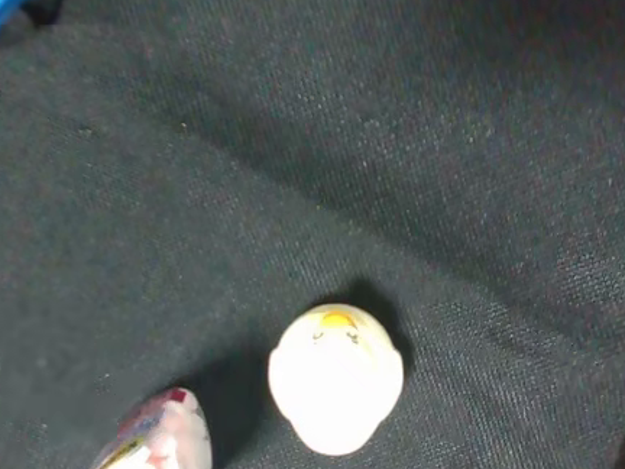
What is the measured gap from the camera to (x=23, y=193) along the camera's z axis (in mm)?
309

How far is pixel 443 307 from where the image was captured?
0.32m

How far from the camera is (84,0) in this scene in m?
0.30

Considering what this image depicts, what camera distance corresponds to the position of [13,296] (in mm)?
316

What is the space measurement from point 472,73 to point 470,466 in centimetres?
14.3

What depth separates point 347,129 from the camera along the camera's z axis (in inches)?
12.08

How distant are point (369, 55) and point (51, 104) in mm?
110

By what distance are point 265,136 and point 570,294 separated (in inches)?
4.76

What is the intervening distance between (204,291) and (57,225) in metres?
0.06

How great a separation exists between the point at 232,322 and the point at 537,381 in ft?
0.37

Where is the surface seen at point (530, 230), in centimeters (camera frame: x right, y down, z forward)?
(7.6, -0.1, 31.2)

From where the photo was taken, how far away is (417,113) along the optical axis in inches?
12.01

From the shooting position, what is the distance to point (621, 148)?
1.005 ft

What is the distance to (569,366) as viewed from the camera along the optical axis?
320mm

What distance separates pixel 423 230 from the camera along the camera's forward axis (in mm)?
312

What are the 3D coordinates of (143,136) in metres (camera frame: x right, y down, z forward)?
(-0.058, -0.034, 0.305)

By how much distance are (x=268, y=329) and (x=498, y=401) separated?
3.46 inches

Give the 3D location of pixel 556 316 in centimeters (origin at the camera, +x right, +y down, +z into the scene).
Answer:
(8.6, 2.9, 31.6)
